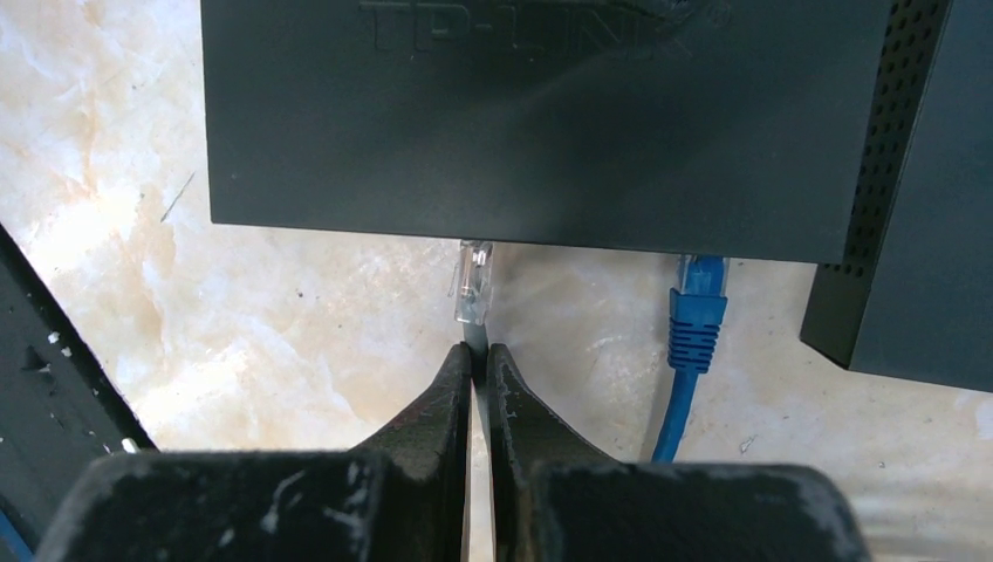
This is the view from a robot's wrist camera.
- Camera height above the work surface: 15.0 centimeters
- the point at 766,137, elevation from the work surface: 2.5 centimeters
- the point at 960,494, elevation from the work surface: 0.0 centimeters
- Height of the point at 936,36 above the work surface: 2.4 centimeters
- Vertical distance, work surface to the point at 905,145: 2.4 centimeters
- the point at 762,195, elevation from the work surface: 2.5 centimeters
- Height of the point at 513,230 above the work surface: 2.5 centimeters
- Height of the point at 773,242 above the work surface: 2.5 centimeters
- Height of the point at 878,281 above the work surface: 2.5 centimeters
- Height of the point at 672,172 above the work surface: 2.5 centimeters
